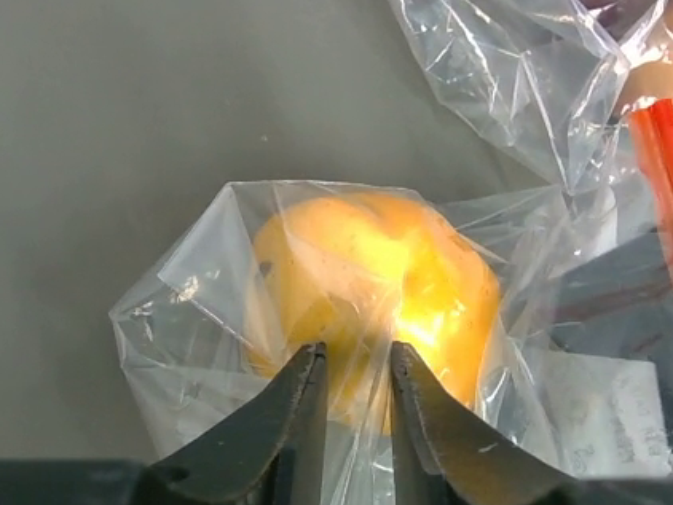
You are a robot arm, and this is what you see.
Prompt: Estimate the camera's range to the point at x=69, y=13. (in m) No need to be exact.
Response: About 0.17 metres.

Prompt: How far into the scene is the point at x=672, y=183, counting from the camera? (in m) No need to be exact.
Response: About 0.19 metres.

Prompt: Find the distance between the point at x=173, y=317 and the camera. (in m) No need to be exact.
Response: About 0.17 metres.

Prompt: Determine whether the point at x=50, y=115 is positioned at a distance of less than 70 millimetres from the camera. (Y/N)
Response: N.

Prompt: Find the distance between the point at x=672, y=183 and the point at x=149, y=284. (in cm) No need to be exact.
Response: About 16 centimetres.

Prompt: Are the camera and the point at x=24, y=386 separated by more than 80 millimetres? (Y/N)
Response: Y.

